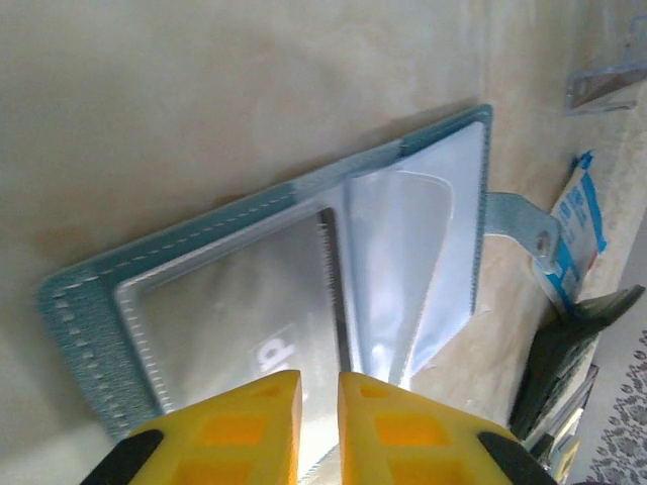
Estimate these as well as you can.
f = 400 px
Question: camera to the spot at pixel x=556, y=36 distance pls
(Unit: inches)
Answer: 7.4

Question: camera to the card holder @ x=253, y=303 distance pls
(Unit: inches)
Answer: 3.9

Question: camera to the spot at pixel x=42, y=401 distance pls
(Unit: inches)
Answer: 3.1

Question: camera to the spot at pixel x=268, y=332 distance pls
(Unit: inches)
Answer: 4.2

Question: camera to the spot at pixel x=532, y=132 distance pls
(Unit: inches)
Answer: 7.9

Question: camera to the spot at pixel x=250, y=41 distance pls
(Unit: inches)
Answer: 3.4

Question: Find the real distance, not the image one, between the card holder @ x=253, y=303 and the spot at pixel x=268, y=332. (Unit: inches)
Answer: 0.4

